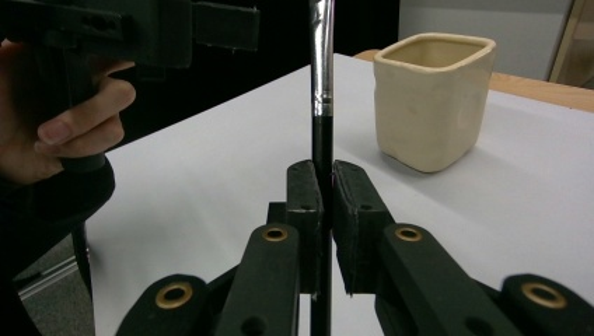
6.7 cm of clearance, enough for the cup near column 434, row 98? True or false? False.
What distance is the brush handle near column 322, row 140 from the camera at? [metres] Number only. 0.086
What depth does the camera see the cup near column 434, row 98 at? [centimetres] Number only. 24.0
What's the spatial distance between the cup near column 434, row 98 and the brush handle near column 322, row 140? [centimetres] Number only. 19.0
